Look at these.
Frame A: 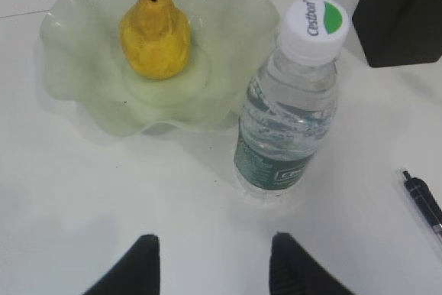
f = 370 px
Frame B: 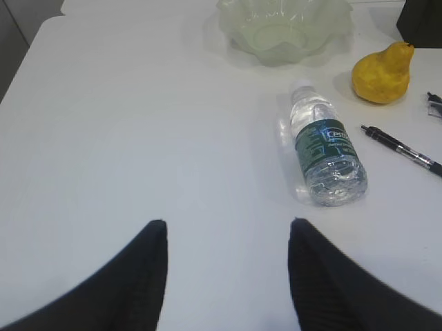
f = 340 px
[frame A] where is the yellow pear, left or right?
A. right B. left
B
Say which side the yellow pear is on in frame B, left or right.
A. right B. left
A
